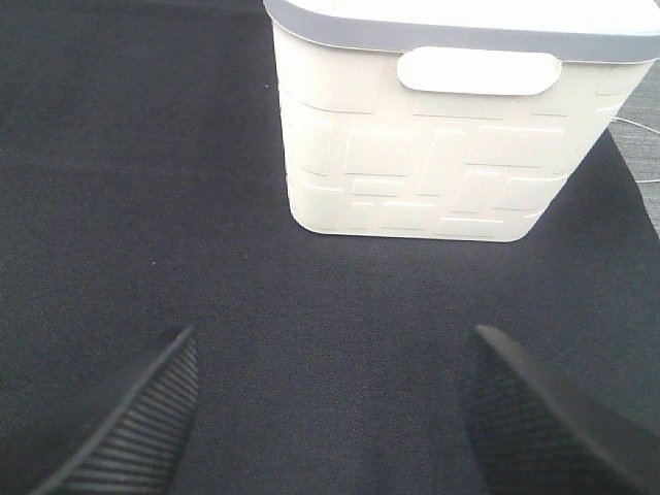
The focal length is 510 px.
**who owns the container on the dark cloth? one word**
Unknown

**farther from camera: the point at <655, 368> than the point at <146, 360>?**
Yes.

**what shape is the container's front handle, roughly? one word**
Oblong

**From where this photo was taken, how far away is the white bin at <443, 134> in centimeters? Use a full sentence.**
The distance between the camera and the white bin at <443, 134> comes out to 33.5 cm.

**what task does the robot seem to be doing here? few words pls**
Probably approaching a storage container

